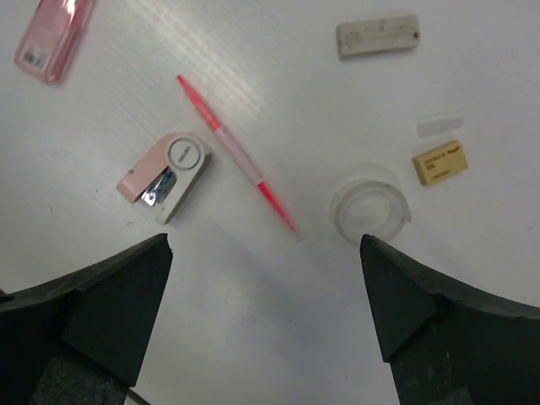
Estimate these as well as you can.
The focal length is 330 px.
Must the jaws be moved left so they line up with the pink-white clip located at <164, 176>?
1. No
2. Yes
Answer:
2
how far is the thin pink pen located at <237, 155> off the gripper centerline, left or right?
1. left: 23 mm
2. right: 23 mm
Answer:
1
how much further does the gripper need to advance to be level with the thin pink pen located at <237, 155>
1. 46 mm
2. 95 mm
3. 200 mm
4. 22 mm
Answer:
2
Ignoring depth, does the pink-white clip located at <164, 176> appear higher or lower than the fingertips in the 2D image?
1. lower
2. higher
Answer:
2
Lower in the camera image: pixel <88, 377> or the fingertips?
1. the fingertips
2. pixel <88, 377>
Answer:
2
